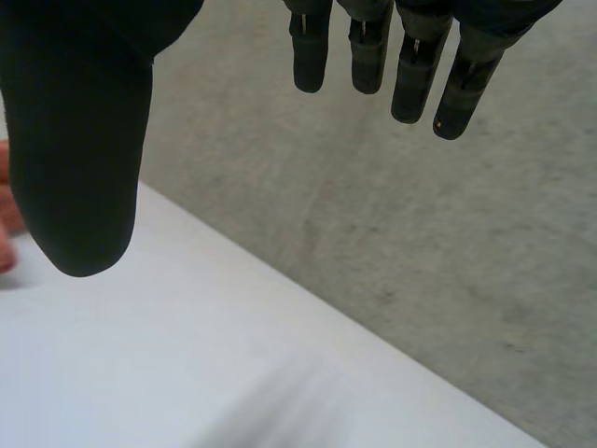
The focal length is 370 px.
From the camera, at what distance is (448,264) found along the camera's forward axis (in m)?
0.61

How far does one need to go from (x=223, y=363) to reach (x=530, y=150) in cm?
53.7

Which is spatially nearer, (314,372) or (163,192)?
(314,372)

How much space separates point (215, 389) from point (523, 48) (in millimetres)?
639

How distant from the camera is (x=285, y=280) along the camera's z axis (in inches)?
28.29

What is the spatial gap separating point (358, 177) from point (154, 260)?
14.77 inches

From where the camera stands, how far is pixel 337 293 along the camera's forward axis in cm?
69.7

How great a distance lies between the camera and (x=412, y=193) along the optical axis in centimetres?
63.1

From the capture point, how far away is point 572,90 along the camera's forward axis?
530mm

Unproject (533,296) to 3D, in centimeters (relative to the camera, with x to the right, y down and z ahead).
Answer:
(37.0, 11.7, 56.7)

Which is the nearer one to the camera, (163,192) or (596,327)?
(596,327)

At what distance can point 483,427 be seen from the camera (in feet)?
1.78

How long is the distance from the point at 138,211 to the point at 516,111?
680mm

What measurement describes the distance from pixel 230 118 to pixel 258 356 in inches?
19.58

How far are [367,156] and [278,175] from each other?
0.18 meters

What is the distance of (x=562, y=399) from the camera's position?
558 mm

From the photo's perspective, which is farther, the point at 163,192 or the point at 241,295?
the point at 163,192

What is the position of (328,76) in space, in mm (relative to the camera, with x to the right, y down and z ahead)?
(62, -267, 677)

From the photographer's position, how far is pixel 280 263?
2.431ft

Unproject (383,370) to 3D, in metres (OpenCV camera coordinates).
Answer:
(0.139, 0.234, 0.574)

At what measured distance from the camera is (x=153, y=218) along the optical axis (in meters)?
0.71
